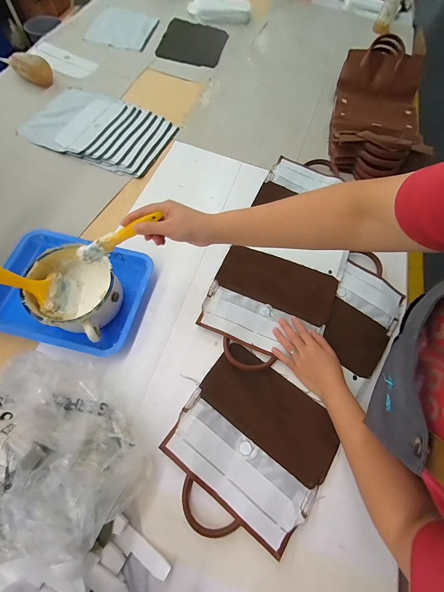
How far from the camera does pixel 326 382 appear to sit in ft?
1.419

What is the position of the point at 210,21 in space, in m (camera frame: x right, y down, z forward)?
(-0.048, -1.138, 1.050)

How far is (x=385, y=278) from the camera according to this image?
1.842 feet

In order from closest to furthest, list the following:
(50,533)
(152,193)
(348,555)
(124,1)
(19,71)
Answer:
(50,533) → (348,555) → (152,193) → (19,71) → (124,1)

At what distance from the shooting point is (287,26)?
1116 millimetres

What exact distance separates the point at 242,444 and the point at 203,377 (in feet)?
0.421

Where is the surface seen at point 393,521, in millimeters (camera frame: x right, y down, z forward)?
(192, 253, 284)

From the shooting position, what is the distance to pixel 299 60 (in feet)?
3.321

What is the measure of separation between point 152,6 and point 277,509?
172.6 cm

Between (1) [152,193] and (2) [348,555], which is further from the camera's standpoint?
(1) [152,193]

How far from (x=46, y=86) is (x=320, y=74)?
94.9 cm

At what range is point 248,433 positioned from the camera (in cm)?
42.9

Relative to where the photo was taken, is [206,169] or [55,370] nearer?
[55,370]

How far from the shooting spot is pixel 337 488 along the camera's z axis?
1.350 ft

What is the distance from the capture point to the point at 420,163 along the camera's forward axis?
2.144 ft

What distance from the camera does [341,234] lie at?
31.9 centimetres

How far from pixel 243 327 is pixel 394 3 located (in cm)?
153.7

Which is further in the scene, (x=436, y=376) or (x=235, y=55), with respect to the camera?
(x=235, y=55)

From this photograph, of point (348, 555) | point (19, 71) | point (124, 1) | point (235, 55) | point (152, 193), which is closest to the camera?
point (348, 555)

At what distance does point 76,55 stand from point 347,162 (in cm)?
94.1

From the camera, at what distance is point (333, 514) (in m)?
0.400

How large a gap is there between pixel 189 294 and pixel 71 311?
224 mm

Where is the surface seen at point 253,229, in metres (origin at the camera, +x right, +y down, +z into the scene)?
(0.044, -0.092, 0.352)
